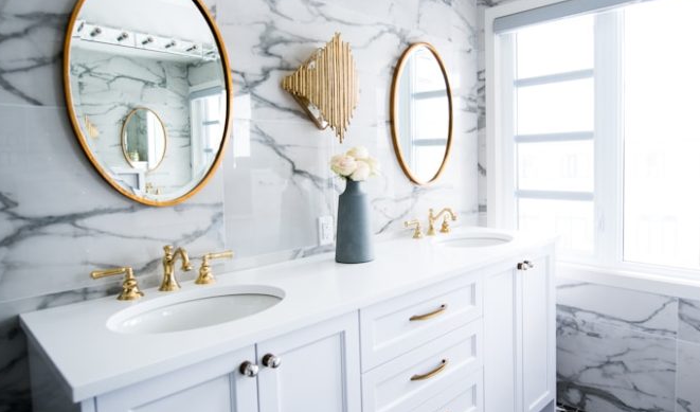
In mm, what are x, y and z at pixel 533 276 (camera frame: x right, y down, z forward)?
(849, 326, 2007)

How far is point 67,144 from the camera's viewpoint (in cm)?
138

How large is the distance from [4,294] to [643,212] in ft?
8.32

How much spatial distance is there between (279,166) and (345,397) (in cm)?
89

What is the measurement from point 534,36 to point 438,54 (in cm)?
60

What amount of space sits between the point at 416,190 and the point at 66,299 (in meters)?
1.52

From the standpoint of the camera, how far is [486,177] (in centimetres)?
267

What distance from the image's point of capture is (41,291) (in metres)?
1.37

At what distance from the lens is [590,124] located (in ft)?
7.42

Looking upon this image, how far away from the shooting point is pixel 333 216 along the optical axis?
197 centimetres

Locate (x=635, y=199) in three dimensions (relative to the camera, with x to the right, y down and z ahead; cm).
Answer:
(148, -3, 217)

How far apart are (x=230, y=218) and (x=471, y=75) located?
173 cm

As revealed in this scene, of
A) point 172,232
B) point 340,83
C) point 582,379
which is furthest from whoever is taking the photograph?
point 582,379

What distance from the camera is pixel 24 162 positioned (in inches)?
52.2

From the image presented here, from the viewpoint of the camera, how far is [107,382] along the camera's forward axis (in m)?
0.91

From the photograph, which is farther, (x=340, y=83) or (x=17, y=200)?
(x=340, y=83)

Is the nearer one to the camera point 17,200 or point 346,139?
point 17,200

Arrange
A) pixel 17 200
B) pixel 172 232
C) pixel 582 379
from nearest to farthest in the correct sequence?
pixel 17 200 < pixel 172 232 < pixel 582 379

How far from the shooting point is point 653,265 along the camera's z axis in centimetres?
211

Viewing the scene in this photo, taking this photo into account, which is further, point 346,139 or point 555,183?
point 555,183

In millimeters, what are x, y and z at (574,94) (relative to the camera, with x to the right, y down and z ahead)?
(1228, -607, 2317)

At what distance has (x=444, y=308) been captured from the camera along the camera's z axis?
1.59 m

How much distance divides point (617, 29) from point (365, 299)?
1.92m
